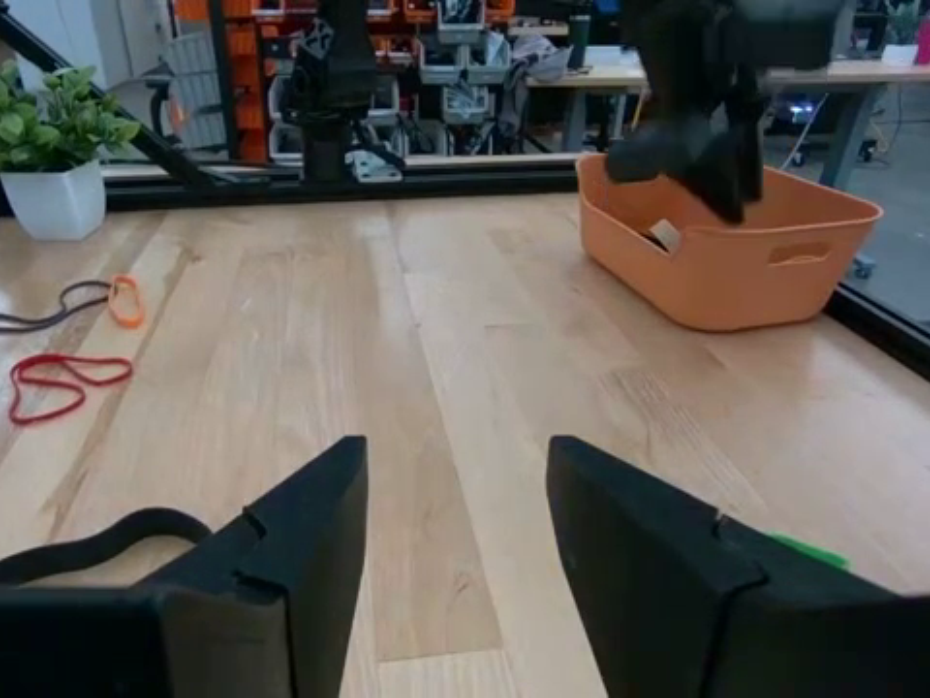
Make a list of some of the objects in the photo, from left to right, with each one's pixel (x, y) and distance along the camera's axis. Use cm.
1. orange plastic basket: [241, 41], 219.3 cm
2. orange plastic basket: [793, 247], 39.2 cm

